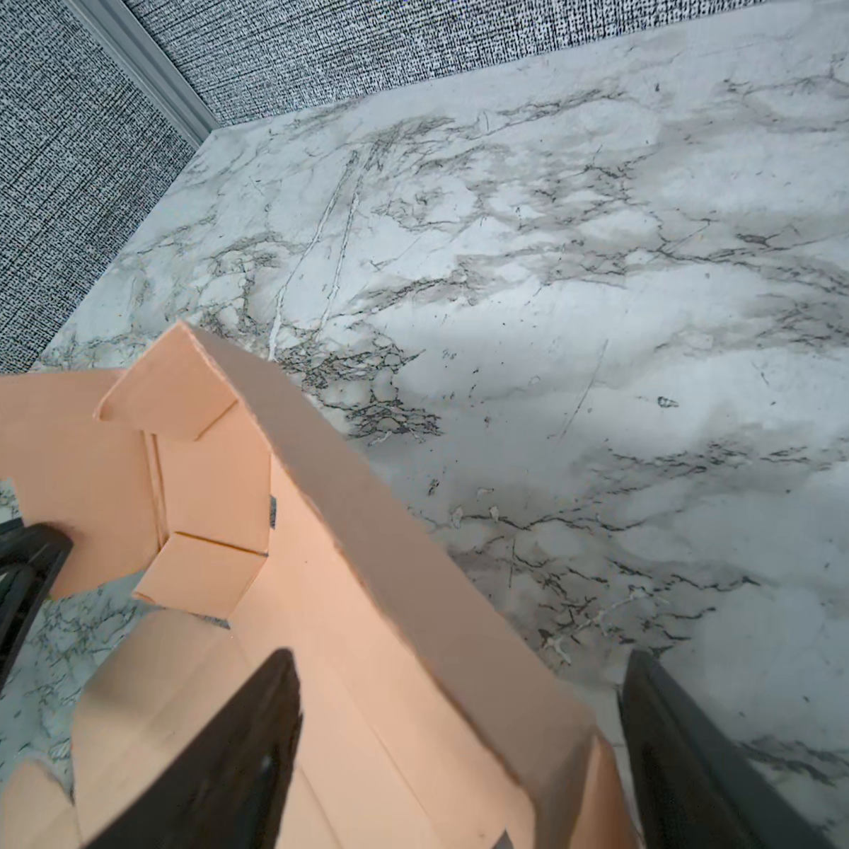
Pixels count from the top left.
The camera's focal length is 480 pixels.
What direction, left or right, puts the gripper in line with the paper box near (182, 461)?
left

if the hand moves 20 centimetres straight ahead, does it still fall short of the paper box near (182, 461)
No.

